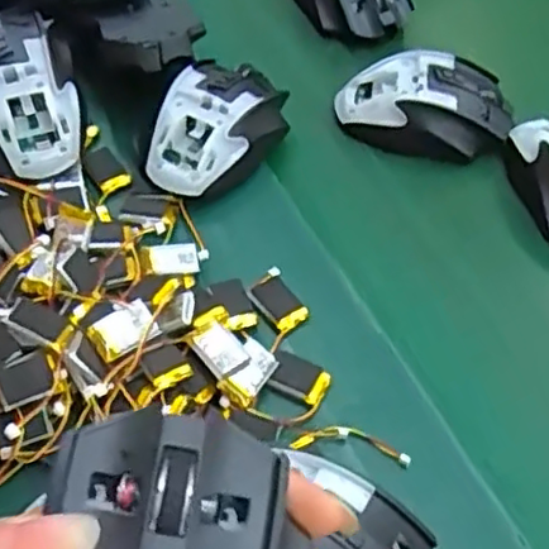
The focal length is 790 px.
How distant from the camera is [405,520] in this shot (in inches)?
13.34

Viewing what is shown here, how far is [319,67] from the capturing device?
0.596 meters

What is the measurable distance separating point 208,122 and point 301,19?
19.7cm

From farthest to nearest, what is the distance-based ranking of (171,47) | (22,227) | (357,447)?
(171,47), (22,227), (357,447)

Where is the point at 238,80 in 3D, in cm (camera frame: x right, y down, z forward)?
(-2.3, -12.4, 51.1)

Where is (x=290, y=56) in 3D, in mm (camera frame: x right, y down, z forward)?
(12, -169, 617)

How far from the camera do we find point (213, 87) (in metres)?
0.499

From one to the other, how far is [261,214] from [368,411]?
14.7 cm

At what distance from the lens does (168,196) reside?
48.6cm

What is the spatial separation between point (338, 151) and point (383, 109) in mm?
42

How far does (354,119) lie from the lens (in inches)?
21.22

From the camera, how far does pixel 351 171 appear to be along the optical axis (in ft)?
1.788

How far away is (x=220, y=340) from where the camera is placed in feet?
1.315

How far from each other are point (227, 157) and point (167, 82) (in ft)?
0.200

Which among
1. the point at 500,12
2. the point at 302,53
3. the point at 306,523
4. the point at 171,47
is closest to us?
the point at 306,523

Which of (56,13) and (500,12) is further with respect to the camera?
(500,12)

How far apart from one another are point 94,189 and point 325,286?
0.541ft

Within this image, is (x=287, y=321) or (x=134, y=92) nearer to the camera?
(x=287, y=321)

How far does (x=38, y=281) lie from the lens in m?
0.411

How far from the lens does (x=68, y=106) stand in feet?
1.544

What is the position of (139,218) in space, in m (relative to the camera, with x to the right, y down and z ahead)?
(-0.080, -0.033, 0.471)

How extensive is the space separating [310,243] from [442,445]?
0.144m

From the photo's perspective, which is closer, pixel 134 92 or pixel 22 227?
pixel 22 227
